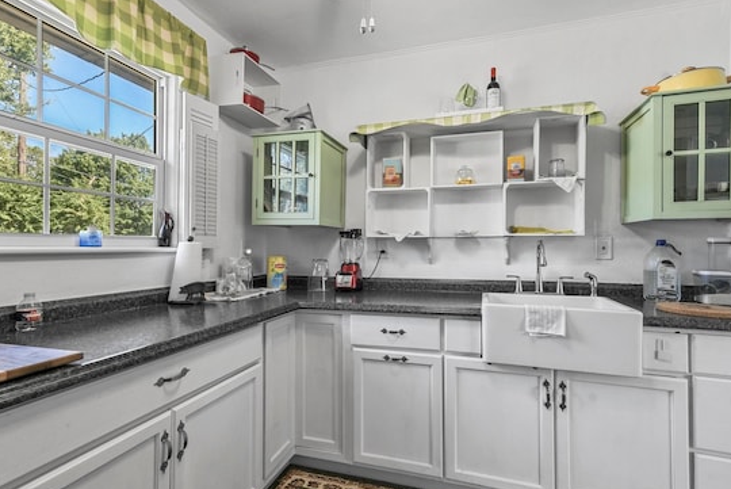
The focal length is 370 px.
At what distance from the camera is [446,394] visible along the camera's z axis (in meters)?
1.65

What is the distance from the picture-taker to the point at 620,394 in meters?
1.41

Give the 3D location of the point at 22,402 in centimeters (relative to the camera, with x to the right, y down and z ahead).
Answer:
(-69, 32, 76)

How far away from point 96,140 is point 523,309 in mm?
1980

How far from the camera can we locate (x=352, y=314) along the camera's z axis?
5.96 ft

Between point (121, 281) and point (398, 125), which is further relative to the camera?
point (398, 125)

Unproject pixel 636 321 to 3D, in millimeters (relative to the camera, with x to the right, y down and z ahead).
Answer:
(1027, 292, 1322)

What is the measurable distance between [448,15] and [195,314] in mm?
2054

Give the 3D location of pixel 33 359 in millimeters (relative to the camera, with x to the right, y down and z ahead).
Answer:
(-749, 262, 860)

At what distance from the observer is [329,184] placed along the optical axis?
2334mm

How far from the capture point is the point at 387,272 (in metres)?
2.41

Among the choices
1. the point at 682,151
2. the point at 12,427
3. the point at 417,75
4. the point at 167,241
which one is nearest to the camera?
the point at 12,427

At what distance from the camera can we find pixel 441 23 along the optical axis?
2166 mm

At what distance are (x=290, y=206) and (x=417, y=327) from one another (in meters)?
1.13

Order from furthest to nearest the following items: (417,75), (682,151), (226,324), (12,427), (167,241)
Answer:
(417,75), (167,241), (682,151), (226,324), (12,427)

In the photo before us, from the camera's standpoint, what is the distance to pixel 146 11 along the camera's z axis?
1.80 m

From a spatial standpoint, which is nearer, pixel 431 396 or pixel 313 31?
pixel 431 396

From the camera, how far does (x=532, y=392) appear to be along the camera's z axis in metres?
1.52

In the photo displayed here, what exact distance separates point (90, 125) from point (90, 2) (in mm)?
479

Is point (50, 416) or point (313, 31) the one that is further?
point (313, 31)

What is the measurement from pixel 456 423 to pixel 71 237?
1.84 meters

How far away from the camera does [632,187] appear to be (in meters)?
1.86

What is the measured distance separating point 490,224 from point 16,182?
2.20 m
